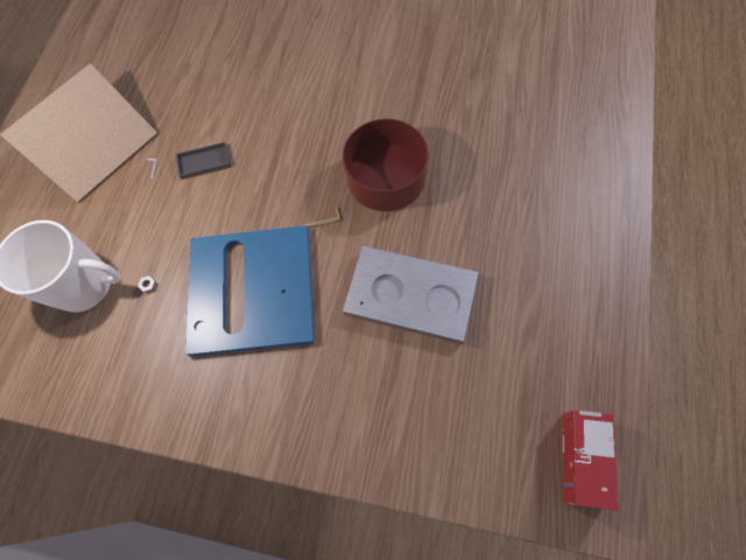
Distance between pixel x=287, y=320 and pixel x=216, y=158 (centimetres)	28.9 cm
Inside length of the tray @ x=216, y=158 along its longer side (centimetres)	7.2 cm
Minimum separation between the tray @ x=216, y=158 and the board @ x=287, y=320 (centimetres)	10.8 cm
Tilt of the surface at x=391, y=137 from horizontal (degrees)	89°
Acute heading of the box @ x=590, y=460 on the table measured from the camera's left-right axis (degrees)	83°
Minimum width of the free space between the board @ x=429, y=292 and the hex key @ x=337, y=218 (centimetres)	5.7 cm
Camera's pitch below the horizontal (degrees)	69°
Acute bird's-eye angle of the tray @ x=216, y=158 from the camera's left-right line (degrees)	15°
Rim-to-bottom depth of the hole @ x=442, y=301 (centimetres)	0.4 cm
